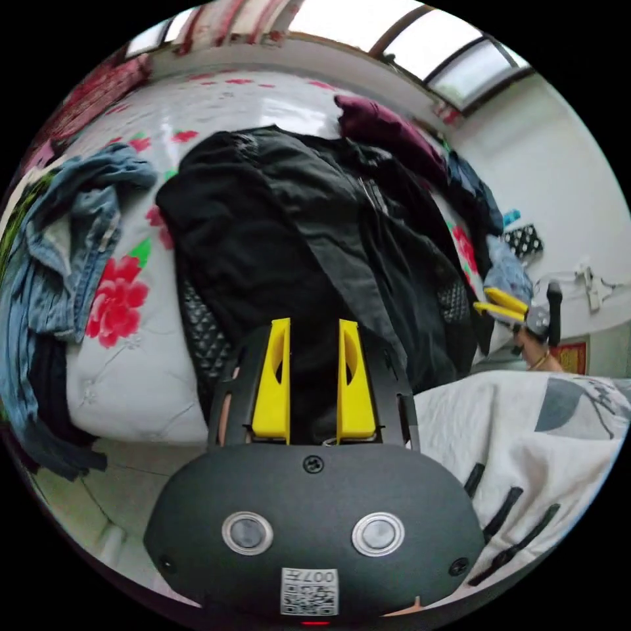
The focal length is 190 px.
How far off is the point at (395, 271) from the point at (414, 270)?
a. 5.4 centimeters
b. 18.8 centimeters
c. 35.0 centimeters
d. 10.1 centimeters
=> a
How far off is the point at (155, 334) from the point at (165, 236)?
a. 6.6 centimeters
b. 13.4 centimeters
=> b
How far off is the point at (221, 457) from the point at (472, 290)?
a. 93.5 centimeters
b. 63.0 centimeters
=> b
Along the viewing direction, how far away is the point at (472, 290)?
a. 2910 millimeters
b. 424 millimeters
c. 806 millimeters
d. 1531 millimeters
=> b
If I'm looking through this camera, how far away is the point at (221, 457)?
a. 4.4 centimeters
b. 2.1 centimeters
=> a
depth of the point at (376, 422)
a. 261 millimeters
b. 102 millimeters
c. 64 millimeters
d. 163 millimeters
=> c
